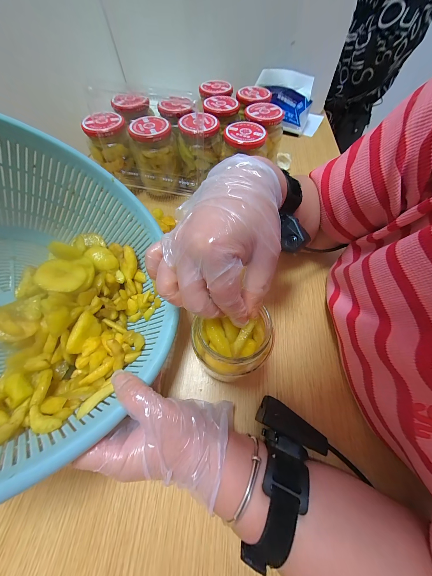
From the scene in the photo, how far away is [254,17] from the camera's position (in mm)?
366

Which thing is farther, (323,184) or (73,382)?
(323,184)

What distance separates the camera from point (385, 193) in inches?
8.33

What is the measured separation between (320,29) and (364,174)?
58.8cm

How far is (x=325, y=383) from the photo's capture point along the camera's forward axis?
0.260 metres

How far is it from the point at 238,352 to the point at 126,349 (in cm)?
14.5

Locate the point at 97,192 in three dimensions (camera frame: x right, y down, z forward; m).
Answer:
(-0.156, -0.126, 0.264)

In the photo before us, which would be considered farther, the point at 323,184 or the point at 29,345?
the point at 323,184

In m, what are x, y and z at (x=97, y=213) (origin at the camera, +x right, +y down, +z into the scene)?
(-0.169, -0.107, 0.285)

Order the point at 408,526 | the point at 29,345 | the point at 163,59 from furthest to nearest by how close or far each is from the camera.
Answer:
the point at 163,59 > the point at 29,345 > the point at 408,526

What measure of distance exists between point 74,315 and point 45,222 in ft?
0.498

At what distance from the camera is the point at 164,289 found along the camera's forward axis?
0.523ft

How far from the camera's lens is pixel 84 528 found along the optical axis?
20.0 cm

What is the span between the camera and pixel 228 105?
381 mm

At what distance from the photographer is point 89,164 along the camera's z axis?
0.785 ft

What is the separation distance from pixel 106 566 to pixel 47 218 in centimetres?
39.5

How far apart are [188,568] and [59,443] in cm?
17.6

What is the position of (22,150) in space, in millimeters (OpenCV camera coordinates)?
(-211, -150, 219)

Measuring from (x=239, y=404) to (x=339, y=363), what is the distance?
0.146 meters

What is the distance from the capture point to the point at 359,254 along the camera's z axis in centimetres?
27.0

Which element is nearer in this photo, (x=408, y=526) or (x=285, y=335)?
(x=408, y=526)

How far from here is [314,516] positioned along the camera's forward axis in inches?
6.04

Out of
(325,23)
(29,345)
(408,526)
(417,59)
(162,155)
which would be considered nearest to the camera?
(408,526)
